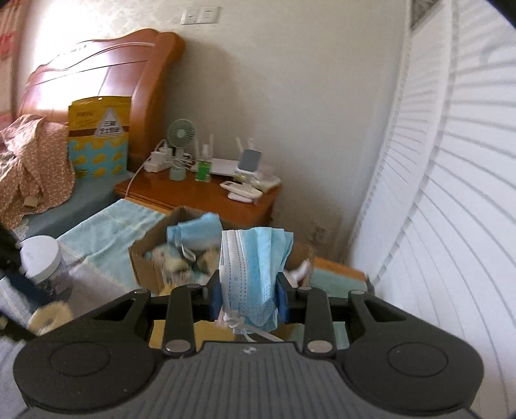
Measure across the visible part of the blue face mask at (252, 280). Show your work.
Physical size ≈ 6.4 cm
Edges: (247, 333), (258, 227)
Apparent size = √((258 − 247)² + (333 − 227)²) = 107 px
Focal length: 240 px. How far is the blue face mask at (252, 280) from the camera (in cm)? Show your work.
Depth = focal length × physical size / apparent size = 240 × 6.4 / 107 = 14.4 cm
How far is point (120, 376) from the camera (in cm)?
4.1
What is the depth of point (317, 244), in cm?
101.9
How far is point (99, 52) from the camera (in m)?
0.838
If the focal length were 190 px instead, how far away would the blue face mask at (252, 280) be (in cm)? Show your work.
Depth = focal length × physical size / apparent size = 190 × 6.4 / 107 = 11.4 cm
